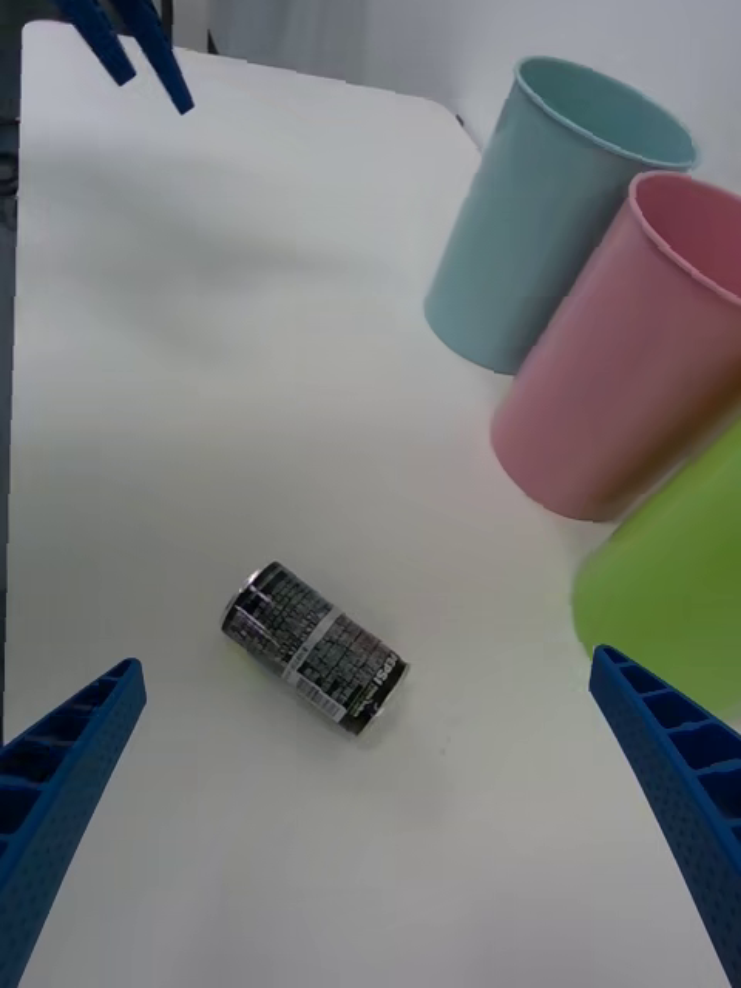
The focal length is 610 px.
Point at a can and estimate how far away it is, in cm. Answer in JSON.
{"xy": [338, 667], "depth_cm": 33.4}
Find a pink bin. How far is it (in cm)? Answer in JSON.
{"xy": [652, 341], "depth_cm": 39.2}
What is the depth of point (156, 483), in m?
0.422
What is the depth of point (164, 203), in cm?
60.8
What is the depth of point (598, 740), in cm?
40.6
